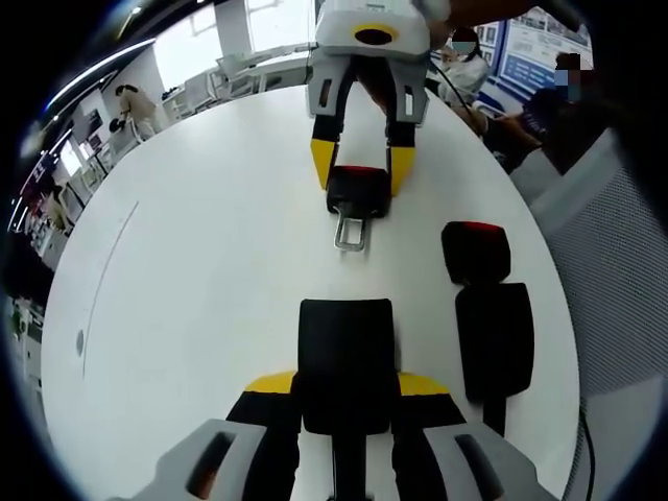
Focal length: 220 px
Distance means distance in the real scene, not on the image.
Query: Distance of pixel [198, 185] relative to pixel [375, 114]?
Result: 0.292 m
Query: Distance of pixel [408, 118] relative to pixel [245, 358]?
Result: 0.225 m
Query: Distance of pixel [435, 198] relative to pixel [460, 132]?
Result: 0.208 m
Query: Which one is farther, camera-wise: pixel [375, 114] or pixel [245, 358]?
Result: pixel [375, 114]
Query: Let me know whether pixel [460, 132] is farther from the camera than 0.7 m.
Result: no
Query: So how far away from us is pixel [435, 198] in this picture?
Result: 0.197 m
